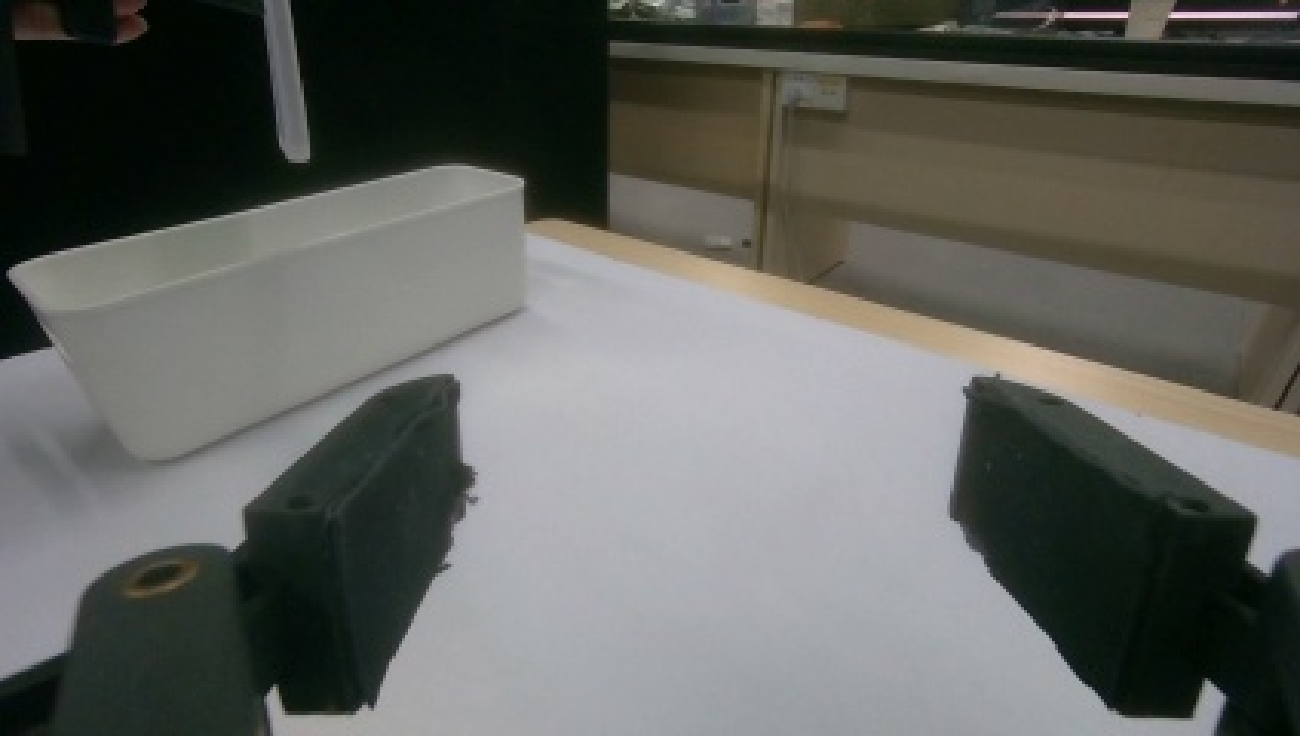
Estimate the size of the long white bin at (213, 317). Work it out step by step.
Physical span ≈ 25.2 cm
Edge pixels: (71, 365), (522, 262)
Span in the image = sqrt((522 - 71)^2 + (365 - 262)^2) = 463 px
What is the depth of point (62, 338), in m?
0.30
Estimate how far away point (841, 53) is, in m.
1.49
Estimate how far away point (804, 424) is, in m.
0.36
